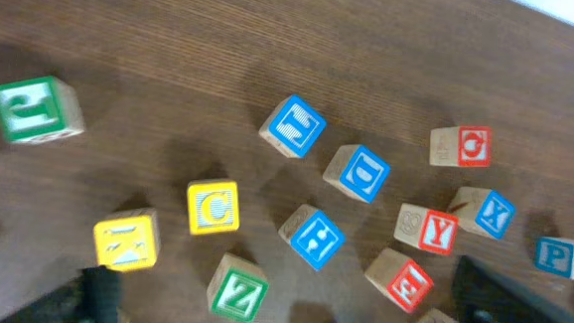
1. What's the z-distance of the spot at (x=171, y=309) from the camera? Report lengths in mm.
around 219 mm
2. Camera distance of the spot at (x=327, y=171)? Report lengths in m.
around 0.244 m
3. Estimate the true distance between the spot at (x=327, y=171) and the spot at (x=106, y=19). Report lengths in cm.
around 18.2 cm
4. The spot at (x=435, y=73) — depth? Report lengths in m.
around 0.276 m
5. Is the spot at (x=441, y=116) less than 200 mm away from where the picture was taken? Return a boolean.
false
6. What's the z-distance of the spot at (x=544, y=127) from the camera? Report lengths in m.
around 0.312 m
